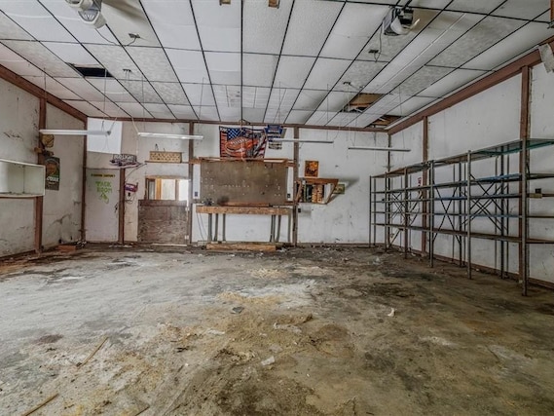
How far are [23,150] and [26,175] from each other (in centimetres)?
51

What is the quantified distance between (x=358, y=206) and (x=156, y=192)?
5752 mm

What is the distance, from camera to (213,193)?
7625mm

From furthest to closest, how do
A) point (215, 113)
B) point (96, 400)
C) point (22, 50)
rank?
point (215, 113) > point (22, 50) > point (96, 400)

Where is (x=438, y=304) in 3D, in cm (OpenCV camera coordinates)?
(174, 104, 323)

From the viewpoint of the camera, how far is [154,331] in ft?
7.64

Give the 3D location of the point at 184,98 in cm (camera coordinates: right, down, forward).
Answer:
(-200, -235, 619)

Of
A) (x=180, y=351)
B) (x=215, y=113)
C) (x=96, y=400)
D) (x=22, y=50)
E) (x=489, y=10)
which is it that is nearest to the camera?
(x=96, y=400)

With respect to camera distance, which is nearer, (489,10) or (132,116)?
(489,10)

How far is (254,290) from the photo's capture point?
3.55 m

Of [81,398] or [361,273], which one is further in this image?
[361,273]

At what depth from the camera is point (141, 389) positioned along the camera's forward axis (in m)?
1.60

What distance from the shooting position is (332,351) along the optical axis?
2113mm

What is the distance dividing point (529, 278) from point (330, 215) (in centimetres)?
442

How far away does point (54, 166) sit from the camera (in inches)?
247

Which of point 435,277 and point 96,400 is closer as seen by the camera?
point 96,400

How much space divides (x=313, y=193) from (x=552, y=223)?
4.82 metres

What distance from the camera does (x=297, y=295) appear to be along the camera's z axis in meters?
3.41

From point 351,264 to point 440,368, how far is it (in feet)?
11.7

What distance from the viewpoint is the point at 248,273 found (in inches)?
178

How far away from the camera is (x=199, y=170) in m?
7.73

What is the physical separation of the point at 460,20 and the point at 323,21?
5.30 ft

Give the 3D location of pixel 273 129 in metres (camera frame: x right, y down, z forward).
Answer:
(-0.12, -2.14, 7.91)
